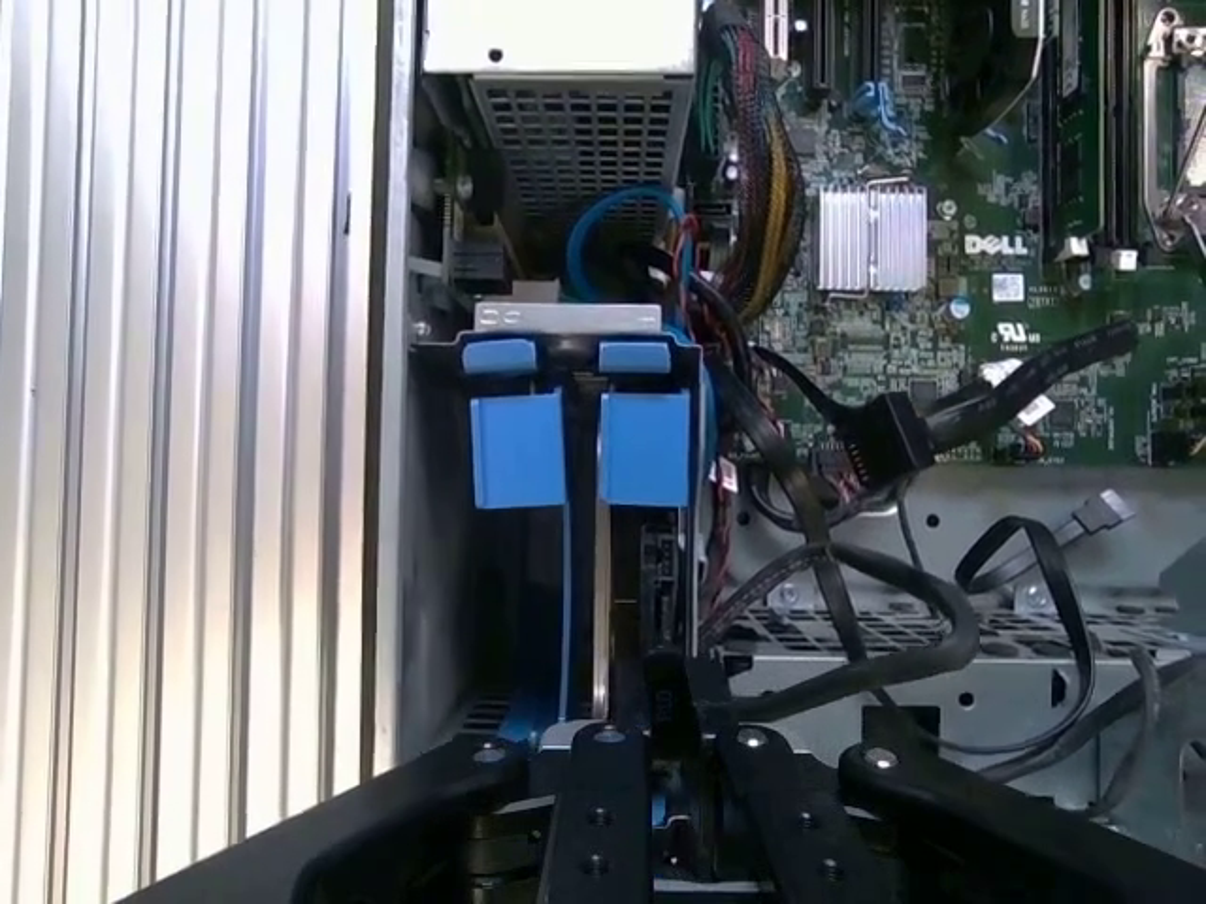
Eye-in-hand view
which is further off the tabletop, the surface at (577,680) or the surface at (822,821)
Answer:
The surface at (822,821)
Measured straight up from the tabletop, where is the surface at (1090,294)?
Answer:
1.9 centimeters
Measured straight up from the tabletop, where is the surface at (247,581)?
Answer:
0.0 centimeters
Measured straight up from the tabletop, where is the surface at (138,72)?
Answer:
0.0 centimeters
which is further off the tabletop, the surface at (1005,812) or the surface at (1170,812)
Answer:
The surface at (1005,812)
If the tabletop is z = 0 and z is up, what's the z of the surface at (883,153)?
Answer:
2.2 centimeters
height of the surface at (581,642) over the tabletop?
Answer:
12.6 centimeters
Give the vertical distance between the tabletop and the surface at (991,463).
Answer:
1.9 centimeters
